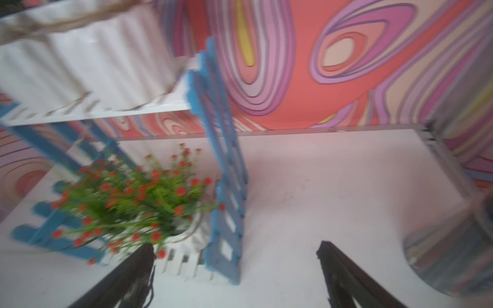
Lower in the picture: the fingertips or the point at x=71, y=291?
the point at x=71, y=291
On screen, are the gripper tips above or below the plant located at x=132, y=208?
below
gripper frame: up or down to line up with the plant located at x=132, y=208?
down
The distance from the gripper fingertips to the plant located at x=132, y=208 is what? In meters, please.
0.247 meters
